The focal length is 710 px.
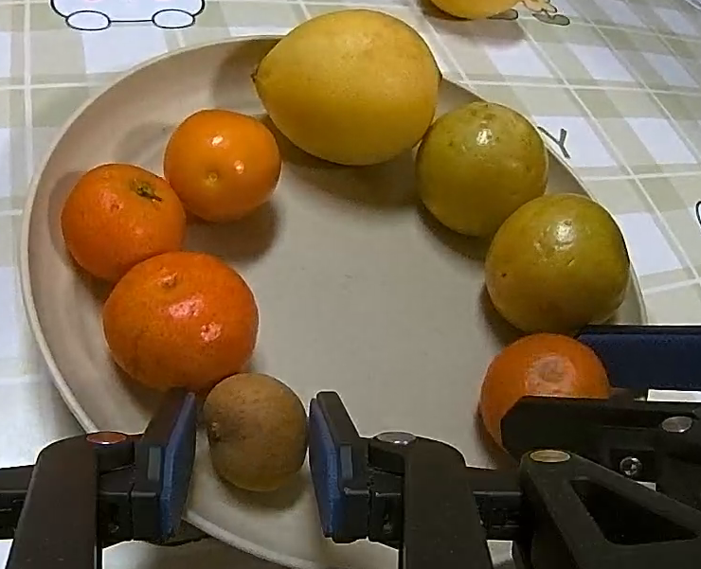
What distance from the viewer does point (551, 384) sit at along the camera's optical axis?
0.591ft

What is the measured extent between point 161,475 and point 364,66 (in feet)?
0.555

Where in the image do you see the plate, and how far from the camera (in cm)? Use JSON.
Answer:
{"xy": [110, 131], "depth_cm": 22.4}

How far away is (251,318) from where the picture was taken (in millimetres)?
176

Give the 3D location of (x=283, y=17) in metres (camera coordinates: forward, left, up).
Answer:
(0.328, 0.031, 0.131)

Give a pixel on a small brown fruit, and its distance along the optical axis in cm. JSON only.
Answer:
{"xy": [257, 431], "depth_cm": 14.4}

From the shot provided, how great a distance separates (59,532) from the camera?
7.3cm

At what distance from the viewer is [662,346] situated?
175 mm

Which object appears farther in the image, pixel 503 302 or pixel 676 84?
pixel 676 84

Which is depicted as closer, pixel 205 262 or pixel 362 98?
pixel 205 262

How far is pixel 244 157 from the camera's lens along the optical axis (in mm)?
213

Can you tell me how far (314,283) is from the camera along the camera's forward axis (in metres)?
0.227

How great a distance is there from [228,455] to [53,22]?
0.758 ft

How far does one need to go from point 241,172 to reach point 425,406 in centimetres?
9.1

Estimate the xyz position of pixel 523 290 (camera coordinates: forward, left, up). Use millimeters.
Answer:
(209, -53, -2)

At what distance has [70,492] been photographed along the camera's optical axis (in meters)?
0.082

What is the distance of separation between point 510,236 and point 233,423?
11.1 centimetres

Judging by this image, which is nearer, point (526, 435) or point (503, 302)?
point (526, 435)

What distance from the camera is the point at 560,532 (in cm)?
7.8
